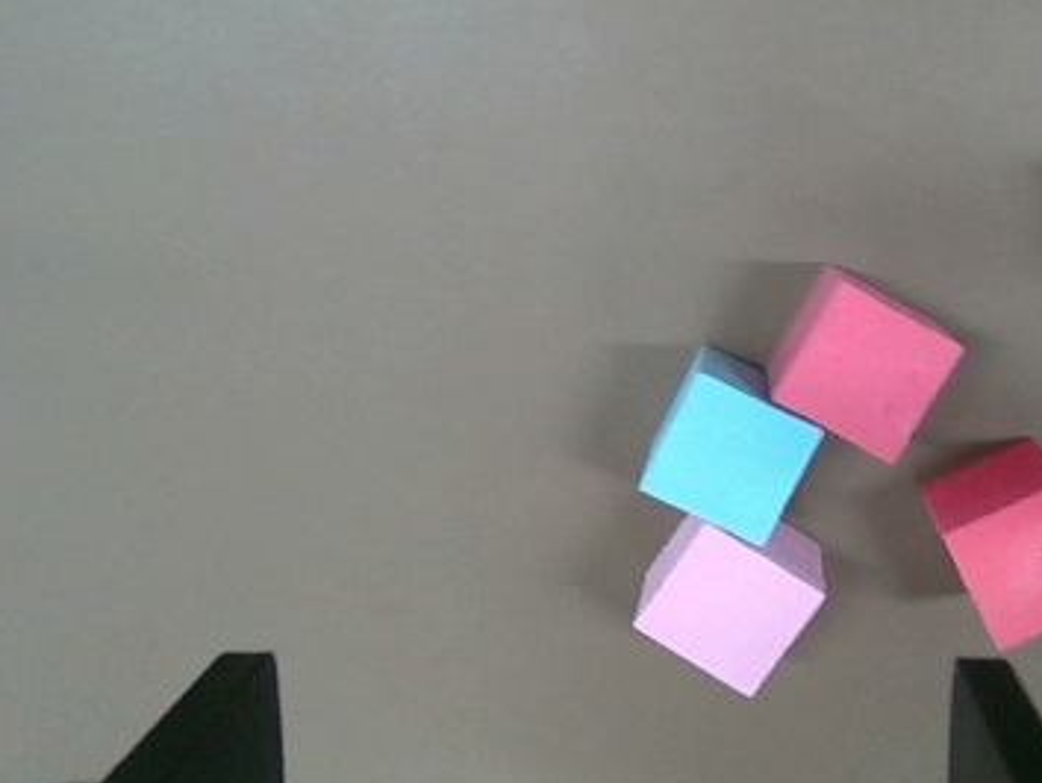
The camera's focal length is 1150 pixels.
**Any idea how wide the light blue block at pixel (731, 454) is?**
I'd put it at 0.064 meters.

**What is the Euclidean distance between the light blue block at pixel (731, 454) and the pale pink block at pixel (725, 601)?**
About 0.069 meters, straight-line.

